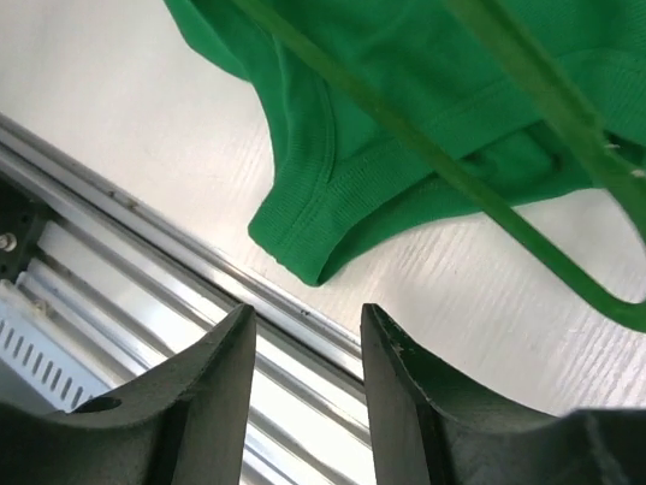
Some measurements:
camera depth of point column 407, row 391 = 8.2 centimetres
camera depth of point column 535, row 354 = 22.5 centimetres
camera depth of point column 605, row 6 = 16.3 centimetres
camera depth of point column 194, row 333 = 29.0 centimetres
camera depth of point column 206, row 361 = 9.5 centimetres
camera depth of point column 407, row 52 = 21.2 centimetres
